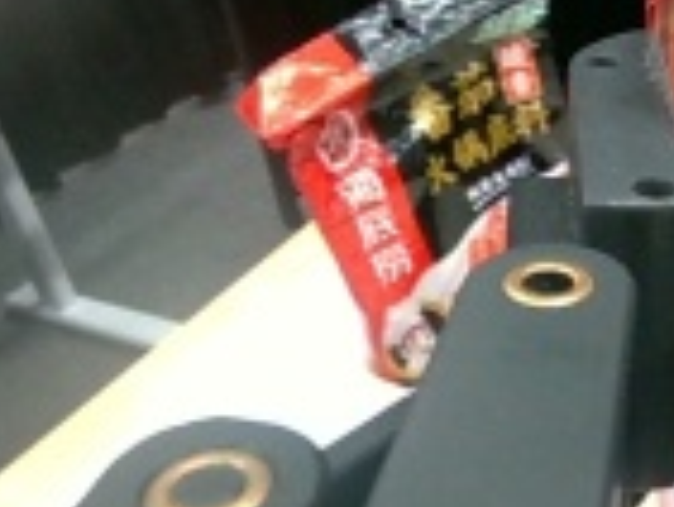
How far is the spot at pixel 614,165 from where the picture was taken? 9.1 cm
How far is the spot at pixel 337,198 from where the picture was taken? 46.4 cm
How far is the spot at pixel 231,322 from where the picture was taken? 69.2 cm
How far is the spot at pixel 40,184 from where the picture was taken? 264.4 cm
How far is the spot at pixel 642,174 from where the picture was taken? 8.9 cm
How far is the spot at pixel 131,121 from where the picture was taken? 279.0 cm
